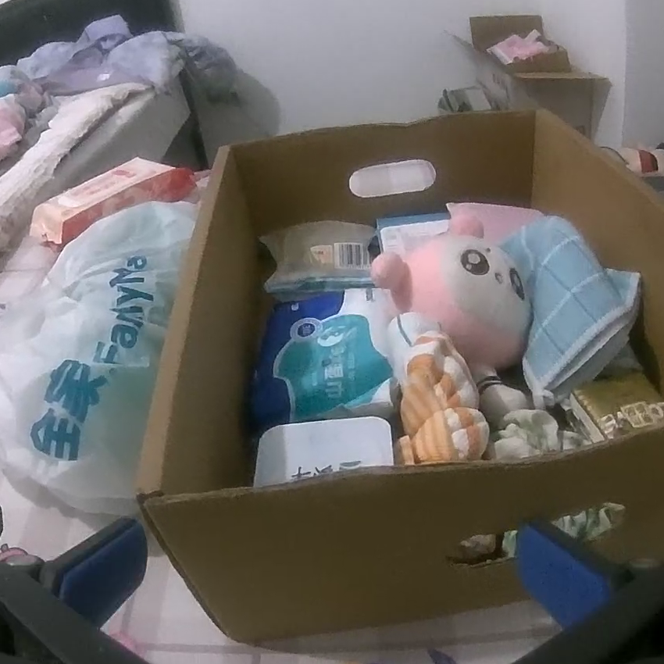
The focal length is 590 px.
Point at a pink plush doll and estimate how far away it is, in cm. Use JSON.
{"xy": [458, 280], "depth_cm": 33.5}
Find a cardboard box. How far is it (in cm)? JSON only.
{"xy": [354, 548], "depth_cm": 21.3}
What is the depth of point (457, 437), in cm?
27.0
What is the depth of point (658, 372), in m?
0.340
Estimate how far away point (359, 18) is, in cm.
171.1
